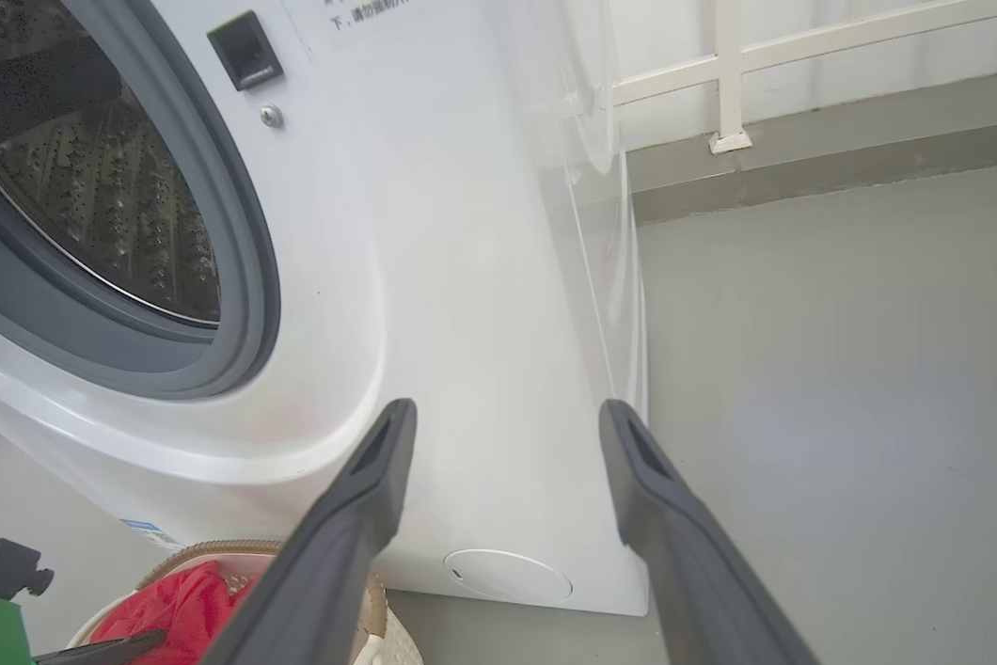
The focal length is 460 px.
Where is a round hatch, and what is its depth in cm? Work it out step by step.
Location: (506, 577)
Edges: (444, 569), (572, 584)
Apparent size = √((572 − 444)² + (584 − 569)²) = 129 px
True size ≈ 9.9 cm
Depth = focal length × true size / apparent size = 460 × 9.9 / 129 = 35.3 cm
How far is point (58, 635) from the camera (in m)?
0.52
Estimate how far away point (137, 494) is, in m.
0.40
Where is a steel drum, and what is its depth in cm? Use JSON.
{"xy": [79, 170], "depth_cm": 42.4}
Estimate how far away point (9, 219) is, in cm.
32.4
